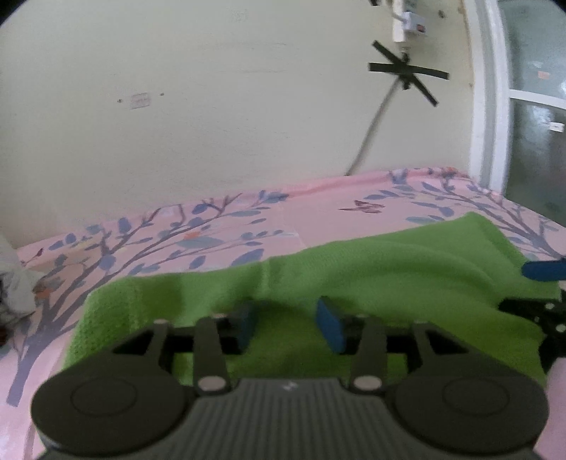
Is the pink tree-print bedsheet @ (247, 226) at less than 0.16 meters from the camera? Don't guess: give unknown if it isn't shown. No
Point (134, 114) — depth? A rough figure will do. 0.36 meters
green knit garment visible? Yes
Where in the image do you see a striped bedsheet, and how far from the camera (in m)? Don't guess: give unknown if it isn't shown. unknown
